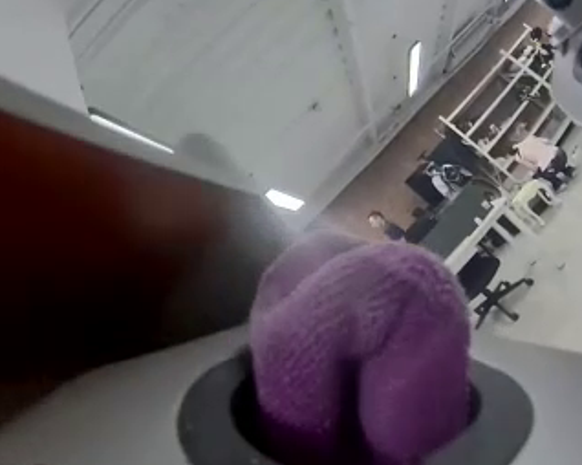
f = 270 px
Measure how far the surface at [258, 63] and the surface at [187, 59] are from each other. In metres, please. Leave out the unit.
0.66
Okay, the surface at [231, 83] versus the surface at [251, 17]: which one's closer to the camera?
surface at [251, 17]
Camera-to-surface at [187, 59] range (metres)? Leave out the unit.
1.60
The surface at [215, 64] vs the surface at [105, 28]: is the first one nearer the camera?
no
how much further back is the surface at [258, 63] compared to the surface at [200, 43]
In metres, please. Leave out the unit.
0.47
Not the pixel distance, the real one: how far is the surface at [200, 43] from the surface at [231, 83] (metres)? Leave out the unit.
0.50
